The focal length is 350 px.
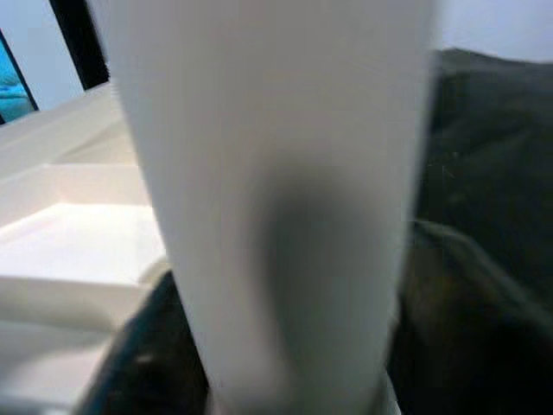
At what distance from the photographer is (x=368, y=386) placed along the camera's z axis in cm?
6.2

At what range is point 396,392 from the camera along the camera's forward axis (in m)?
0.068

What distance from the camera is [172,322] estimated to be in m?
0.060

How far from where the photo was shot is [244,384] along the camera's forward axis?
5.8 cm

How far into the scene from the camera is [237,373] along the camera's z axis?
58mm

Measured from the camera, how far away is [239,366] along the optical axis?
0.057 m

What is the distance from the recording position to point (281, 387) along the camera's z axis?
0.057 meters

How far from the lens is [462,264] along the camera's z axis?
2.47 inches

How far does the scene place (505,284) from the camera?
0.203 feet
